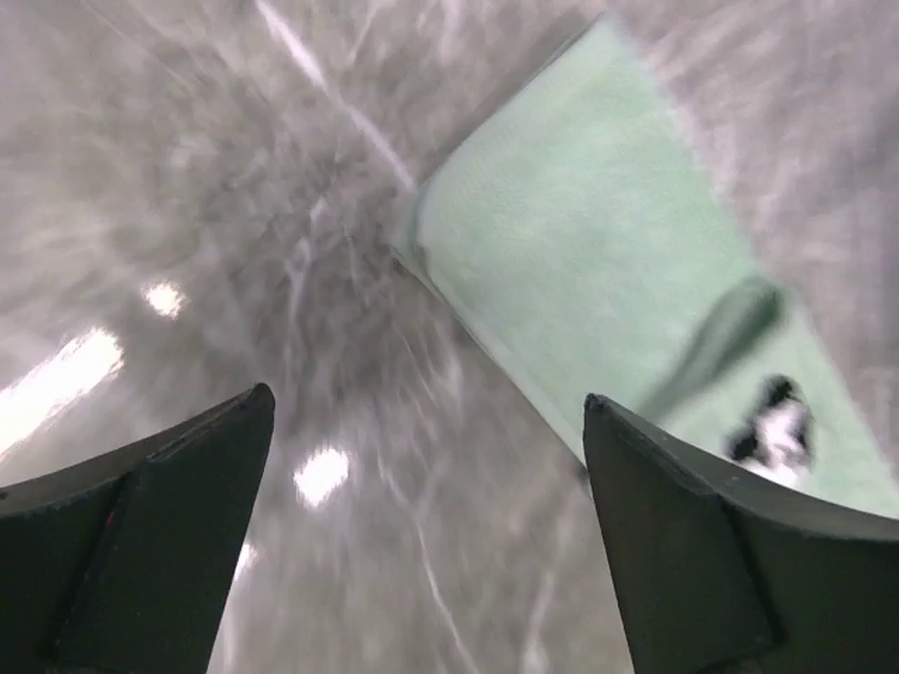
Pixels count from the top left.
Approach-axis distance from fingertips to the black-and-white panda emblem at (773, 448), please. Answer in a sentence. The gripper's remaining advance to be level with the black-and-white panda emblem at (773, 448) is 4.9cm.
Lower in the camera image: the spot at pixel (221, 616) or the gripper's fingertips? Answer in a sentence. In the camera image, the spot at pixel (221, 616) appears lower than the gripper's fingertips.
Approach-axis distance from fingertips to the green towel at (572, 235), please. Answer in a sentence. The gripper's remaining advance to be level with the green towel at (572, 235) is 10.0cm.
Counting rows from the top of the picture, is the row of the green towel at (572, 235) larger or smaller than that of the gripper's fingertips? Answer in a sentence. The row number is smaller for the green towel at (572, 235).
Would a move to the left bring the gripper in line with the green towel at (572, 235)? Nope.
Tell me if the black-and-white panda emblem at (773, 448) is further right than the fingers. Yep.
